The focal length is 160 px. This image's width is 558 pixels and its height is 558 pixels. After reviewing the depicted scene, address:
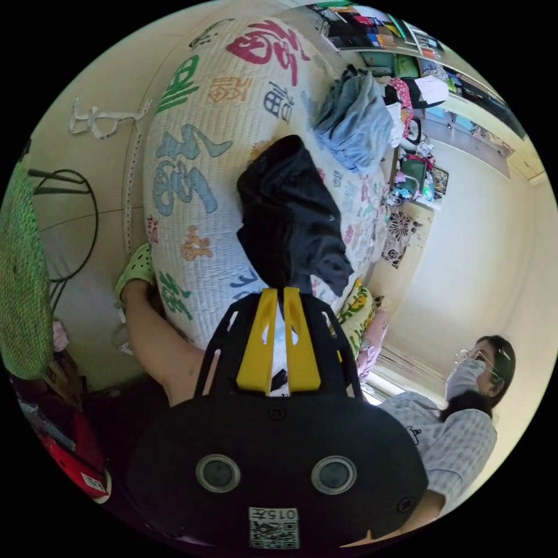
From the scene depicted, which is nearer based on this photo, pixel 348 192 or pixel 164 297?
pixel 164 297

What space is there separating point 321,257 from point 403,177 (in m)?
1.435

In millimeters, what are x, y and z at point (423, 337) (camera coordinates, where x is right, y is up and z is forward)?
(1757, -655, 1487)

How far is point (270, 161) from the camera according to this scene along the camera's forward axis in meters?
0.200

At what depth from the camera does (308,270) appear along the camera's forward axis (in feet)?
1.385

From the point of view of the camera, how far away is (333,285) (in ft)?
2.249

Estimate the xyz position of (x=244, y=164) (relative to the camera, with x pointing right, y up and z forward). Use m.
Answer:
(-0.050, 0.167, 0.187)

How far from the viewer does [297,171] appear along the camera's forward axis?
0.803 feet

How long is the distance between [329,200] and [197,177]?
30.1 centimetres

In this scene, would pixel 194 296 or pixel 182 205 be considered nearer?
pixel 182 205

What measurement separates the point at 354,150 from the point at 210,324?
0.468 metres

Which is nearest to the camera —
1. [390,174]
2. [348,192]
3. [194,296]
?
[194,296]

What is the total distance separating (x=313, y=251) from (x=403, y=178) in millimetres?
1479

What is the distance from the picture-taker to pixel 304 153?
0.227 meters

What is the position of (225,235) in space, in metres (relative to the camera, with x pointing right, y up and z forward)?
(-0.082, 0.072, 0.226)

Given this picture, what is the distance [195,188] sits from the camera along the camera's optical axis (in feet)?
0.572

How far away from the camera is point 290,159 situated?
8.21 inches

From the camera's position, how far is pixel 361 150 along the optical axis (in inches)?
10.20

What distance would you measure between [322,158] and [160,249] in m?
0.395

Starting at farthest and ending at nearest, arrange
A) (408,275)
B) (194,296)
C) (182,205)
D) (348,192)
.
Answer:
(408,275) → (348,192) → (194,296) → (182,205)

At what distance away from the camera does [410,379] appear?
4.009 feet

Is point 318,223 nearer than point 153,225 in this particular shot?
No

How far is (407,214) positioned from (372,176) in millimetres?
936
